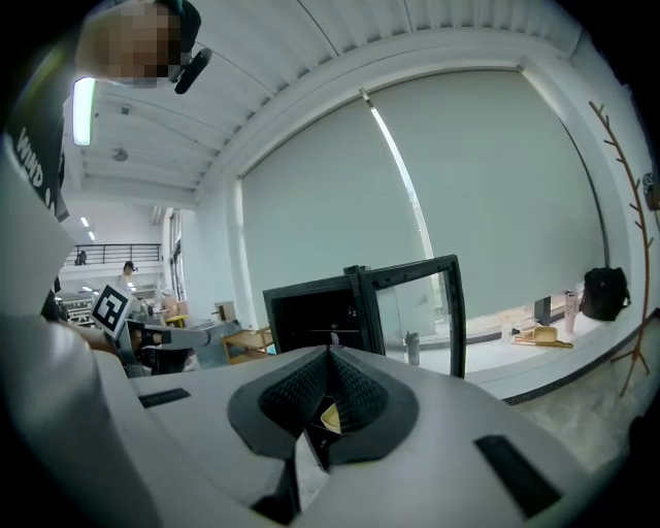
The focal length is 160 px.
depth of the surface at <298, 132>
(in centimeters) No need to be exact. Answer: About 131cm
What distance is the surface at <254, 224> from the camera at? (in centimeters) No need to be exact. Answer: About 161cm
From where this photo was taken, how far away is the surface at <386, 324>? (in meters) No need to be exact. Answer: About 0.32m
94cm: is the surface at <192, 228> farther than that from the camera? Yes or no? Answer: Yes
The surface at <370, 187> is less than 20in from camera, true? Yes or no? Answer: No
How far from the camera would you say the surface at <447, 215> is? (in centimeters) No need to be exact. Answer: About 82cm
